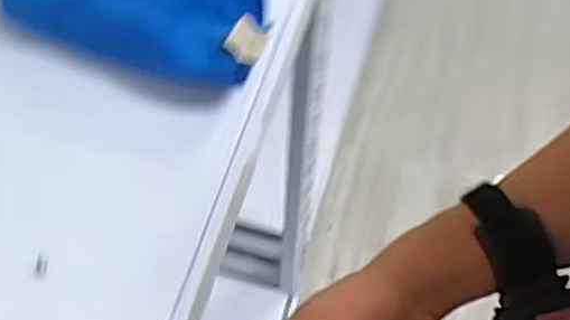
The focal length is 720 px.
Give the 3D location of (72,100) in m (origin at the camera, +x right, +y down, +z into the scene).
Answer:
(-0.168, -0.047, 0.552)

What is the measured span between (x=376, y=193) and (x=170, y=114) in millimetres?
1063

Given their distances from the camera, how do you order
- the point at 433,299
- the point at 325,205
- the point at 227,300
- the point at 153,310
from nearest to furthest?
the point at 433,299
the point at 153,310
the point at 227,300
the point at 325,205

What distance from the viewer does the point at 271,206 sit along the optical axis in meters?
1.358

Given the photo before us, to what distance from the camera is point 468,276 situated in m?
0.441

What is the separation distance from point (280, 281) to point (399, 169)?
38.9cm

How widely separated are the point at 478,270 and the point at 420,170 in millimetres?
1163

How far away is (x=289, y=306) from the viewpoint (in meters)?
1.365

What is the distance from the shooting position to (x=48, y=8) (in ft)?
1.814

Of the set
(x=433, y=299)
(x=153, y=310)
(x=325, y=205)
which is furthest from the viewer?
(x=325, y=205)

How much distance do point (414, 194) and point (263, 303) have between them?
458mm

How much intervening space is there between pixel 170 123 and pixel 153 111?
0.017 metres

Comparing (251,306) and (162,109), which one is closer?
(162,109)

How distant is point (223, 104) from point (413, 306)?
0.658 ft

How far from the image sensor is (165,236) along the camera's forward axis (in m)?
0.531

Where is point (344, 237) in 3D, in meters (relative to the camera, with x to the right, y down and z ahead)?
(0.125, 0.166, 1.537)

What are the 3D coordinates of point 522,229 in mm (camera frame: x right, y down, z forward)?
(139, 42, 436)

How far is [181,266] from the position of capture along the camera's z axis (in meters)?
0.522

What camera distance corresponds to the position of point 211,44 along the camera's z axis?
528mm

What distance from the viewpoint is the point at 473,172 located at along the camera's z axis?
5.357 ft

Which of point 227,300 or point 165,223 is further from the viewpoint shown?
point 227,300

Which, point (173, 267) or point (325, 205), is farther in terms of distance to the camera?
point (325, 205)

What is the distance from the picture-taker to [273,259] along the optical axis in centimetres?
137.0
